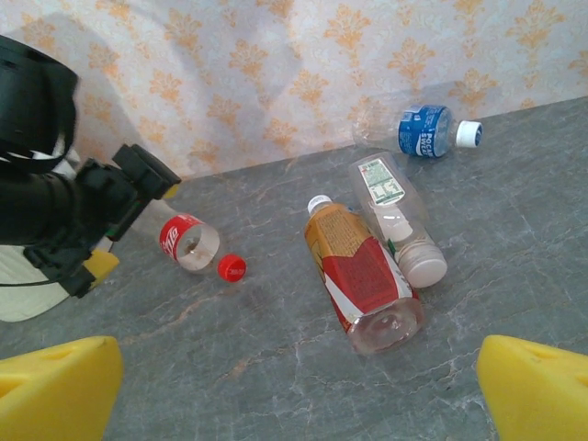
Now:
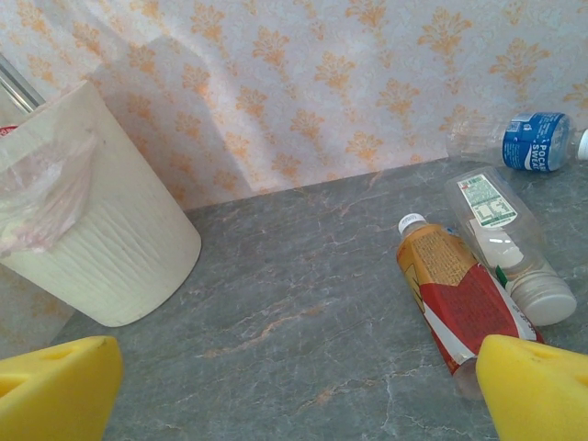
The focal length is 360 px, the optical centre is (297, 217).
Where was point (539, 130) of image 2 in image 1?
[426, 121]
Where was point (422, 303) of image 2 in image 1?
[323, 274]
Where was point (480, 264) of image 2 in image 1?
[374, 238]
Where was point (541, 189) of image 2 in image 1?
[429, 172]
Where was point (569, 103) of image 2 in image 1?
[452, 98]
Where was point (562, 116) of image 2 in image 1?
[444, 108]
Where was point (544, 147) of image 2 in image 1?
[430, 135]
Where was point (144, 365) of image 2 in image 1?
hidden
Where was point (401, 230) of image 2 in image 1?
[310, 210]
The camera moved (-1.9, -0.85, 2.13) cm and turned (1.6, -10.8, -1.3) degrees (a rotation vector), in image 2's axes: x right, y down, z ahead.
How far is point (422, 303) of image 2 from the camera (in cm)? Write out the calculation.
Match in image 1: (323, 274)
Lens distortion: small
Without the rotation = (323, 274) rotated by (-1.6, 10.8, 1.3) degrees = (392, 288)
Parallax in x = 392 - 422 = -30 px
Pixels from centre = 392 - 297 = 95 px
Depth = (focal length · move right - pixels from centre · move ahead) / parallax = (360 · (-1.9) - 95 · 2.13) / (-30) = (-684 - 202.35) / (-30) = -886.35 / (-30) = 29.5 cm
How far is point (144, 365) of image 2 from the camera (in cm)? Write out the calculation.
Match in image 1: hidden, so can't triangulate
Depth ≈ 47.1 cm
